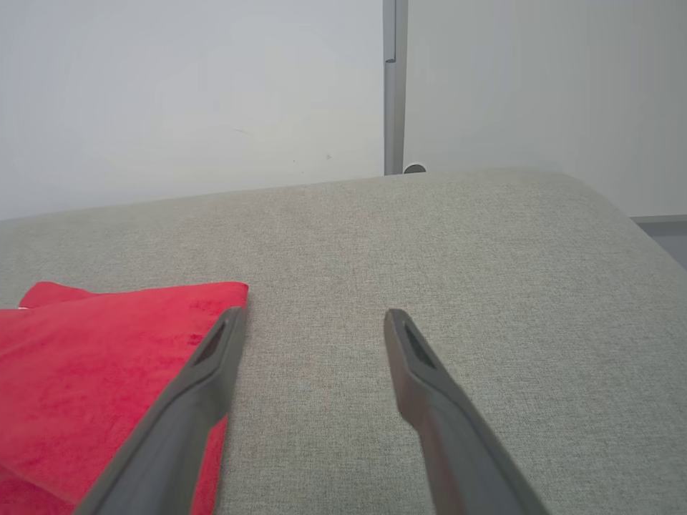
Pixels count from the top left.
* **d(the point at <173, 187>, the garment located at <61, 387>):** 55.3 centimetres.
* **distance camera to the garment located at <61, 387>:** 18.0 centimetres.
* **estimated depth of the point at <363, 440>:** 20.9 centimetres.
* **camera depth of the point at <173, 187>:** 66.1 centimetres.
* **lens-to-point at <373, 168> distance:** 67.7 centimetres.
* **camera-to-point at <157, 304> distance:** 23.6 centimetres.
